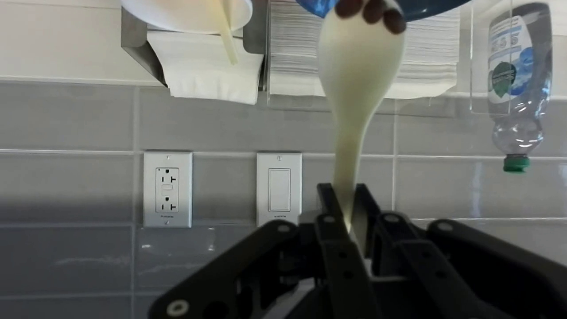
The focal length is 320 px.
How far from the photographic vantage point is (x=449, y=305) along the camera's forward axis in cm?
7.5

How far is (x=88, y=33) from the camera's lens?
458 mm

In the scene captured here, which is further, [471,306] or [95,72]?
[95,72]

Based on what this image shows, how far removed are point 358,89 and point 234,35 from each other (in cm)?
22.1

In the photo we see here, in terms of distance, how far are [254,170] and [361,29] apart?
36.1cm

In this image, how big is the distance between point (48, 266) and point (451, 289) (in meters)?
0.55

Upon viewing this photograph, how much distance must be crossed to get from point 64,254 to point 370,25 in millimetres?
512

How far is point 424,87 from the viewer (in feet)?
1.36

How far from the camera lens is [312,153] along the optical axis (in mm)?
502

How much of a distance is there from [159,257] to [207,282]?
43.2cm

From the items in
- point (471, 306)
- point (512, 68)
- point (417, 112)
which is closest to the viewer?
point (471, 306)

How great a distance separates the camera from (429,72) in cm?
40.3

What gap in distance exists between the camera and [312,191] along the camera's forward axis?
1.646 ft

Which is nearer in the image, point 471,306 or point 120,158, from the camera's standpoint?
point 471,306

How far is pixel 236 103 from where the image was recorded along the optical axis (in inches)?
19.29

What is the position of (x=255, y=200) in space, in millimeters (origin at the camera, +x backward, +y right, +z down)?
(-492, -45, 59)

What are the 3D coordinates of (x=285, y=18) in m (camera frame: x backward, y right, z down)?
(-0.372, 0.001, -0.164)

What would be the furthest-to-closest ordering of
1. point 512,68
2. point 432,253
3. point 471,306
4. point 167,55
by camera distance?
point 512,68, point 167,55, point 432,253, point 471,306

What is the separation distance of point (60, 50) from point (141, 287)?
1.169 feet

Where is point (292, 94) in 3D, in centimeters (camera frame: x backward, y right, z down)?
(-44.9, 1.0, -9.3)

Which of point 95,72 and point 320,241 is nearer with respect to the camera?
point 320,241

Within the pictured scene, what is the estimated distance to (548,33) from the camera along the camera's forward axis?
430mm

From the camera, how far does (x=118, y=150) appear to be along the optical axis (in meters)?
0.47
